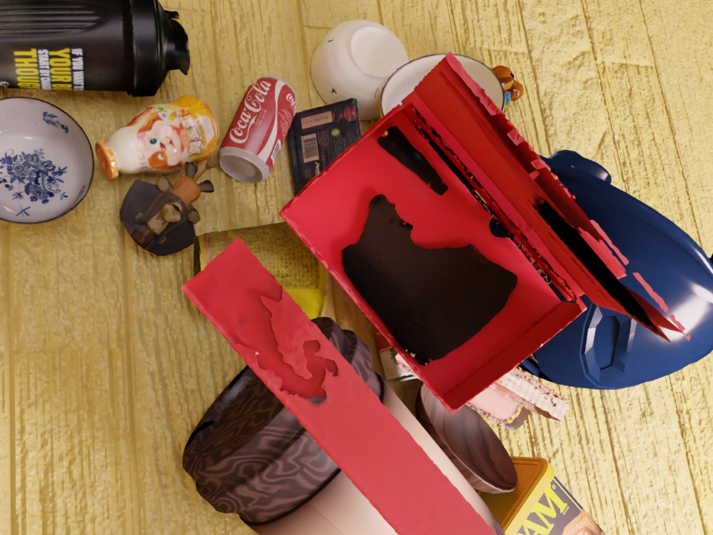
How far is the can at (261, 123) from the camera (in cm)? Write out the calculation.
Edge pixels: (280, 79), (236, 180)
Real span: about 10.6 cm
Apparent span = sqrt((280 - 236)^2 + (180 - 79)^2) = 110 px
Focal length: about 680 px
Distance from the camera = focal length * real span / apparent span = 680 * 10.6 / 110 = 65.5 cm
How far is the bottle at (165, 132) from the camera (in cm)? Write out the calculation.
Edge pixels: (98, 161), (216, 122)
Real span: about 11.3 cm
Apparent span = sqrt((216 - 98)^2 + (161 - 122)^2) = 124 px
Distance from the camera = focal length * real span / apparent span = 680 * 11.3 / 124 = 62.0 cm
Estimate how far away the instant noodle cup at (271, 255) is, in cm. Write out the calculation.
Edge pixels: (197, 236), (331, 291)
Real span: about 12.8 cm
Apparent span = sqrt((331 - 197)^2 + (291 - 236)^2) = 145 px
Distance from the camera = focal length * real span / apparent span = 680 * 12.8 / 145 = 60.0 cm
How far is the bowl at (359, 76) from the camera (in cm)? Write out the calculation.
Edge pixels: (371, 21), (328, 103)
Real span: about 9.8 cm
Apparent span = sqrt((371 - 328)^2 + (103 - 21)^2) = 93 px
Distance from the camera = focal length * real span / apparent span = 680 * 9.8 / 93 = 71.7 cm
